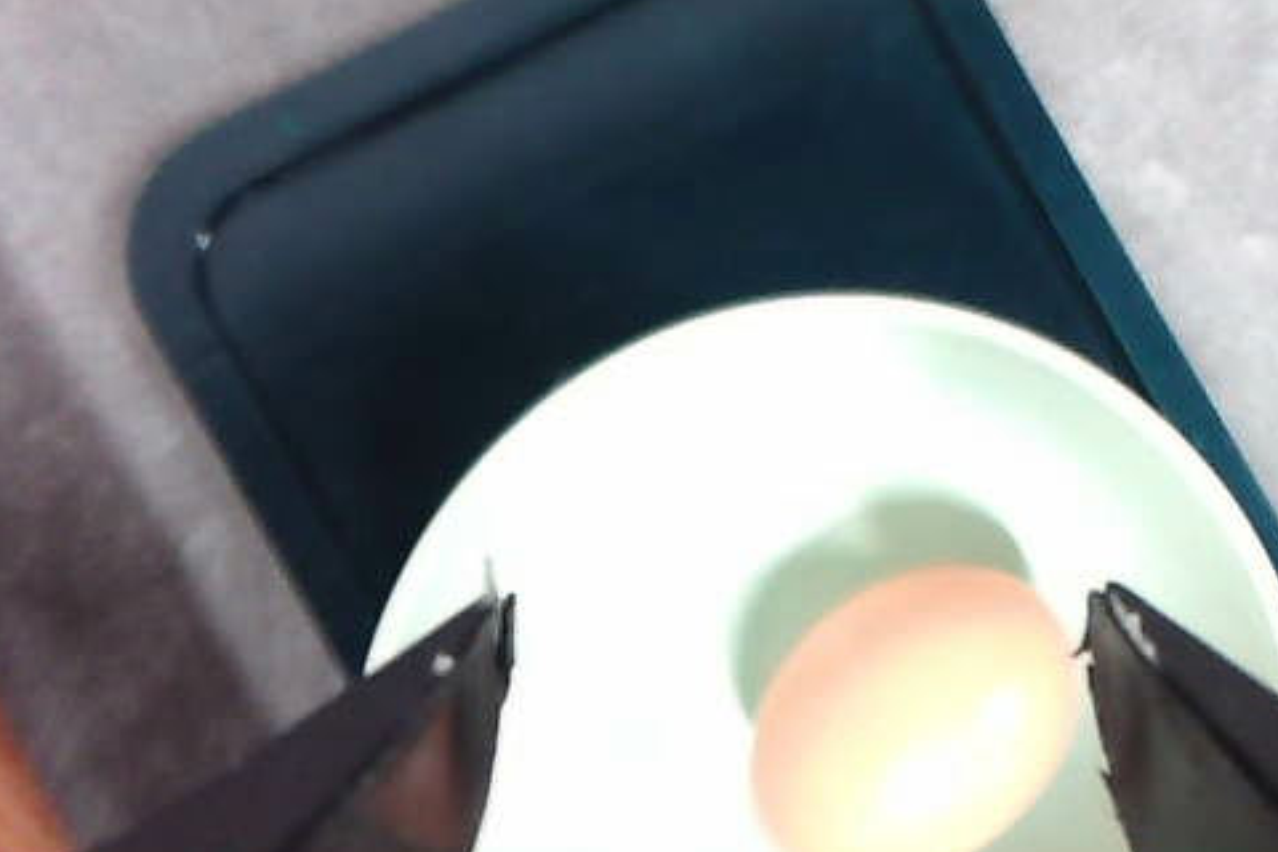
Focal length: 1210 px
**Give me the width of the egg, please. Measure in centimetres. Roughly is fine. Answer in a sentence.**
The egg is approximately 6 cm in width.

